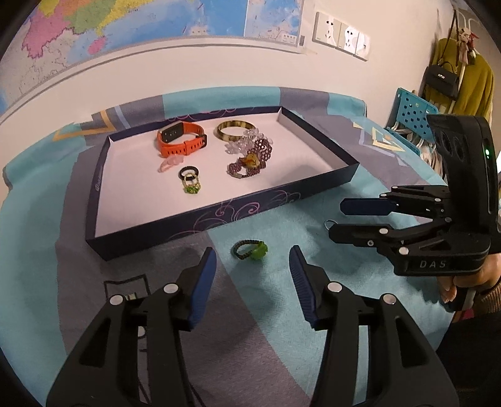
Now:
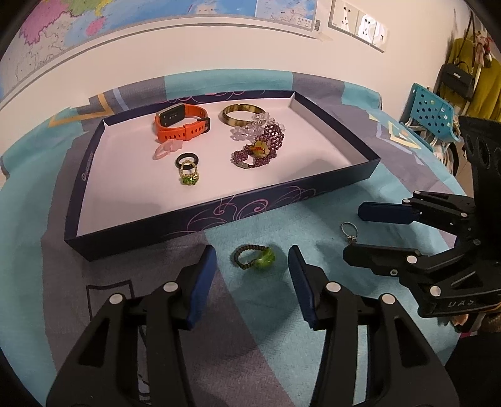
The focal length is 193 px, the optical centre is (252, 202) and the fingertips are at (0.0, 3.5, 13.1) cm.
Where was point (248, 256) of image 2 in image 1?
[245, 249]
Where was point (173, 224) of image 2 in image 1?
[180, 225]
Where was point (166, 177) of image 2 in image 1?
[171, 187]
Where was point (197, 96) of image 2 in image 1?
[194, 114]
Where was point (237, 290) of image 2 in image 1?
[237, 277]
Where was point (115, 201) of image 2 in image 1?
[127, 207]
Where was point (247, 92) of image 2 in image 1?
[238, 109]
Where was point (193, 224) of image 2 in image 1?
[198, 224]
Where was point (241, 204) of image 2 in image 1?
[238, 207]
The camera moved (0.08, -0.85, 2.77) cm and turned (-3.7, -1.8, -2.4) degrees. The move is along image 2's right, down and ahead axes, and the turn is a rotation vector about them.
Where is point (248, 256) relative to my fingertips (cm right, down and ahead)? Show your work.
Same point in image 1: (245, 249)
Lens distortion: small
Without the rotation = (245, 249) rotated by (3.7, 1.8, 2.4) degrees = (249, 236)
Parallax in y = 236 − 256 = -20 px
Pixels from centre = 236 − 202 = 34 px
Depth = (focal length × move down − pixels from centre × move ahead) / parallax = (193 × (-0.85) − 34 × 2.77) / (-20) = (-164.05 − 94.18) / (-20) = -258.23 / (-20) = 12.9 cm
Right of the camera = (x − centre x) × depth / focal length = (248 − 252) × 12.9 / 193 = -0.3 cm
Down from the camera = (y − centre y) × depth / focal length = (256 − 202) × 12.9 / 193 = 3.6 cm
Offset = (right, down, depth) − fingertips = (-0.3, 3.6, 12.9) − (0.0, 3.5, 13.1) = (-0.3, 0.1, -0.2) cm
Would closing now pinch that exact spot? yes
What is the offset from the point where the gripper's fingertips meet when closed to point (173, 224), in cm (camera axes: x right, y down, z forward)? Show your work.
Same point in image 1: (180, 225)
Lens distortion: small
Without the rotation = (180, 225) rotated by (3.7, 1.8, 2.4) degrees = (187, 209)
Parallax in y = 209 − 224 = -15 px
Pixels from centre = 209 − 202 = 7 px
Depth = (focal length × move down − pixels from centre × move ahead) / parallax = (193 × (-0.85) − 7 × 2.77) / (-15) = (-164.05 − 19.39) / (-15) = -183.44 / (-15) = 12.2 cm
Right of the camera ≈ -5.3 cm
Down from the camera ≈ 1.5 cm
Offset = (right, down, depth) − fingertips = (-5.3, 1.5, 12.2) − (0.0, 3.5, 13.1) = (-5.3, -2.0, -0.9) cm
Would closing now pinch that exact spot? no
